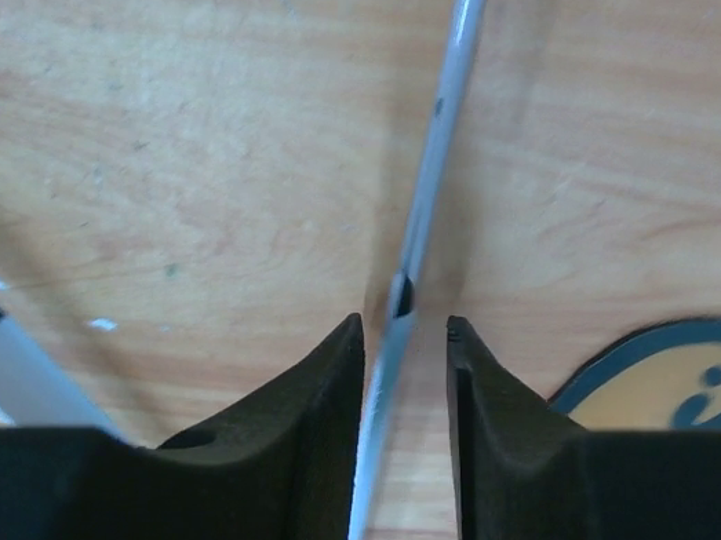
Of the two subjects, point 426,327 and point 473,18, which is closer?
point 473,18

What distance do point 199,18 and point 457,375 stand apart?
0.09 metres

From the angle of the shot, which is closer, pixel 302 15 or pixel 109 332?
pixel 302 15

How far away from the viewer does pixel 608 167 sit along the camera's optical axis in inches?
5.39

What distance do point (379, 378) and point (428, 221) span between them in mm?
49

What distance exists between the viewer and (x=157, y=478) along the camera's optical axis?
0.150ft

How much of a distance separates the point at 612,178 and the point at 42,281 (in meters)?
0.14

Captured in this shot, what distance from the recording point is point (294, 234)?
0.15 meters

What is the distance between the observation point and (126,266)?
156 mm

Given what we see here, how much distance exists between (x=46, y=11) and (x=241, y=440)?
106 millimetres

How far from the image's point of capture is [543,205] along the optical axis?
0.14m

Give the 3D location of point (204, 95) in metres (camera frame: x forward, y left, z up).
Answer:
(0.136, 0.034, 0.039)

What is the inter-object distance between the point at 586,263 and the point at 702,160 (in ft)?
0.12

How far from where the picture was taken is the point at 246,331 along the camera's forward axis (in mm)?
163

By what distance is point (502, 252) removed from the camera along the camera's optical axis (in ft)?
0.49

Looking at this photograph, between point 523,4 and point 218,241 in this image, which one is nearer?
point 523,4

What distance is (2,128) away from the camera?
143 mm

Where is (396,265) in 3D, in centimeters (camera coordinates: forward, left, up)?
(15.2, -1.0, 0.1)

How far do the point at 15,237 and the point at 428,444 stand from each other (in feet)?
0.40

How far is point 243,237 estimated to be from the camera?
0.15 metres

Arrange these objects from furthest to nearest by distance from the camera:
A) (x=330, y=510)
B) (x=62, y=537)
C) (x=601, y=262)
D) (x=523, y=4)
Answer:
(x=601, y=262) → (x=523, y=4) → (x=330, y=510) → (x=62, y=537)

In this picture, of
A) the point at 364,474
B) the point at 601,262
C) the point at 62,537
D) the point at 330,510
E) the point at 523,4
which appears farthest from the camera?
the point at 364,474

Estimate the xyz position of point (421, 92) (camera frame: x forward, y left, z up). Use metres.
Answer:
(0.133, -0.014, 0.040)
